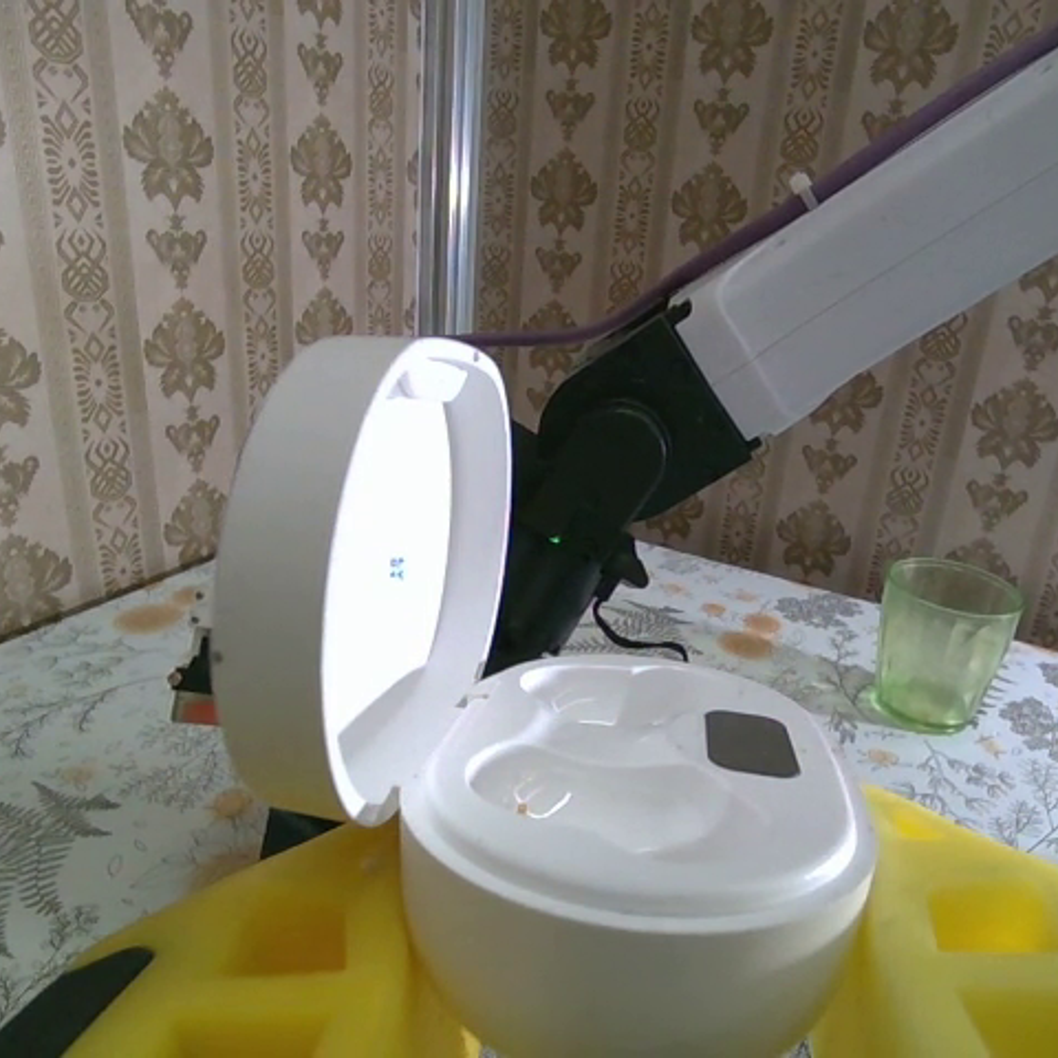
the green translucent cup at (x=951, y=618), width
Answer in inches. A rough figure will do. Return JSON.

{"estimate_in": 3}

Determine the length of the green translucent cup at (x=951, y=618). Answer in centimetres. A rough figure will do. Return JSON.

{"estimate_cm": 11}

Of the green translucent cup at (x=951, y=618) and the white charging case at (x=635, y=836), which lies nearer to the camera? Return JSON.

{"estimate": "white charging case"}

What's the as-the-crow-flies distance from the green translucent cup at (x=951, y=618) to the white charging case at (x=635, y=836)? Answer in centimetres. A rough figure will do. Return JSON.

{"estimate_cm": 48}

